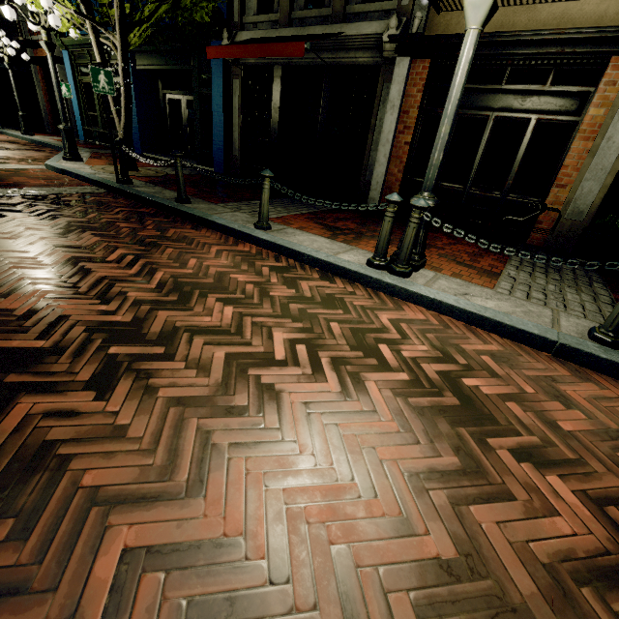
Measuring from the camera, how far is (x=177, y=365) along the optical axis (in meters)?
2.07

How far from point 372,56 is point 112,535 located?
29.5ft

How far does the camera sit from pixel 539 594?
3.91 ft

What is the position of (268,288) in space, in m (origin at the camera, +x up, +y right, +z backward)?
(0.22, -0.44, -3.29)

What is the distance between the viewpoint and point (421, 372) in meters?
2.33

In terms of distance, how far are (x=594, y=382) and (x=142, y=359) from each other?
11.3 ft

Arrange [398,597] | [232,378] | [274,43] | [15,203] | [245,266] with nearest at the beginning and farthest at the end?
[398,597], [232,378], [245,266], [15,203], [274,43]

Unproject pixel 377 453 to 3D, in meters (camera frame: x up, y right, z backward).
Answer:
(-0.77, 0.36, -1.66)

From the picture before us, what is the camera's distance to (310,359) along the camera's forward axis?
2307mm

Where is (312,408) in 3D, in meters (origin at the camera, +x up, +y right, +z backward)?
(-0.60, 0.02, -1.88)

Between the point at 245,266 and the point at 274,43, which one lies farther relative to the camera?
the point at 274,43

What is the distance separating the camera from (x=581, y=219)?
5793 mm

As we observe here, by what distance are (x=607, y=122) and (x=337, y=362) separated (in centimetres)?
659

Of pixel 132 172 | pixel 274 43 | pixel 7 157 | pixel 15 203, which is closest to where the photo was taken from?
pixel 15 203

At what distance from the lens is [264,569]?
1154 mm

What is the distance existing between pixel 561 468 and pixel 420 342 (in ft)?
4.02

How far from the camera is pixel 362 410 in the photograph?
6.29 ft

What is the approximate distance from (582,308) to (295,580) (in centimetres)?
409

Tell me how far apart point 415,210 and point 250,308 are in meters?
2.09

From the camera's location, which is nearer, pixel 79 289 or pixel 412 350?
pixel 412 350

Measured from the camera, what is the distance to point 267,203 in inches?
183

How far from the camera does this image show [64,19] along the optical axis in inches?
283

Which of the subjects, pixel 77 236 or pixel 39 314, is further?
pixel 77 236
